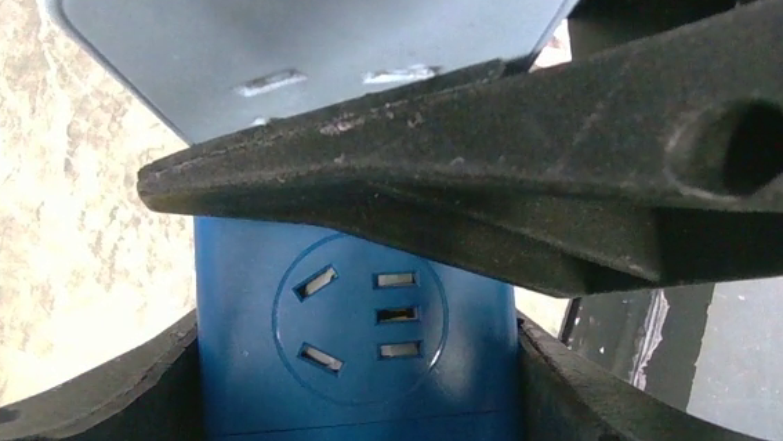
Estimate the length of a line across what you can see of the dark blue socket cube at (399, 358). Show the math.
Actual size ~ 5.7 cm
Edges: (204, 371), (516, 351)
Apparent size = sqrt((516 - 204)**2 + (371 - 351)**2) = 313 px
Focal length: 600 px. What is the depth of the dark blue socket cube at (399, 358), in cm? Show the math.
Depth = focal length * actual size / apparent size = 600 * 5.7 / 313 = 10.9 cm
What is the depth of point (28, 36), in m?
0.339
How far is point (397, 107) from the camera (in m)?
0.068
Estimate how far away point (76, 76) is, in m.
0.345
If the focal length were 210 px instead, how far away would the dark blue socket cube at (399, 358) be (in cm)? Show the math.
Depth = focal length * actual size / apparent size = 210 * 5.7 / 313 = 3.8 cm
